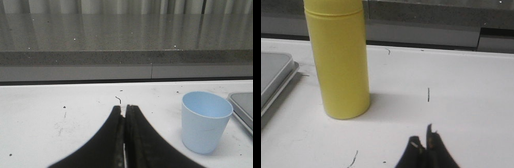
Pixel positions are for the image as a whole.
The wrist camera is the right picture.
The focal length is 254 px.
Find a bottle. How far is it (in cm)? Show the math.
Location: (338, 50)
Edges: (311, 43), (365, 43)
Apparent span = 365 - 311 = 54 px
Physical span ≈ 5.9 cm
Depth = focal length * physical span / apparent span = 254 * 5.9 / 54 = 27.8 cm
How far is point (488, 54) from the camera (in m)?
0.531
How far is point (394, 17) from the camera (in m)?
0.500
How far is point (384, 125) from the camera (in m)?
0.337
